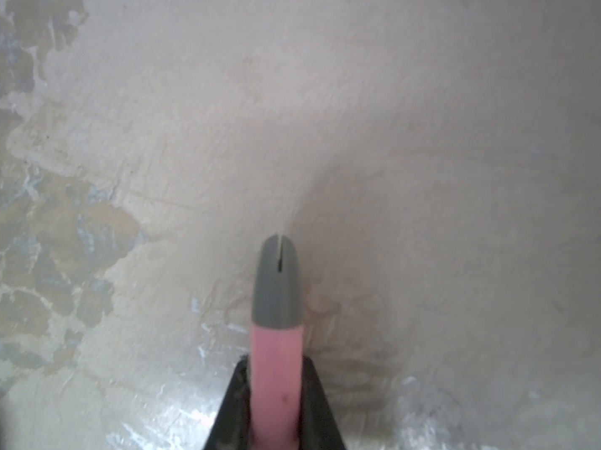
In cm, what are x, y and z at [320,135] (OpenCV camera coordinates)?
(0.6, -2.9, 10.0)

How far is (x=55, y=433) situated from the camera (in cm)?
10.9

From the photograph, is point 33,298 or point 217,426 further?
point 33,298

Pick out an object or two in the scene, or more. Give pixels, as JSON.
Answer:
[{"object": "pink art knife", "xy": [275, 338]}]

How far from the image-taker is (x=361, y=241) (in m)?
0.100

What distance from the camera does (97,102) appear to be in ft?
0.341

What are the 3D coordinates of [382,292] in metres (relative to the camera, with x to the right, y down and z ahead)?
(0.027, 0.021, 0.100)

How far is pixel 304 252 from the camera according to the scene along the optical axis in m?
0.101

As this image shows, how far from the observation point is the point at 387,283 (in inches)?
3.93

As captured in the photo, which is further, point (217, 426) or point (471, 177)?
point (471, 177)

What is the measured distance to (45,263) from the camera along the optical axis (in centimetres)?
10.7

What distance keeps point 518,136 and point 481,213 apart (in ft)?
0.082

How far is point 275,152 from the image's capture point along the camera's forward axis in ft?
0.330

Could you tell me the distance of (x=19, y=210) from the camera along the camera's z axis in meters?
0.107

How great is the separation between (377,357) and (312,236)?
4.4 cm

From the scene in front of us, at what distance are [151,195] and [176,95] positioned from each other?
0.037 m

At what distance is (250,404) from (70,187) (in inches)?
4.09
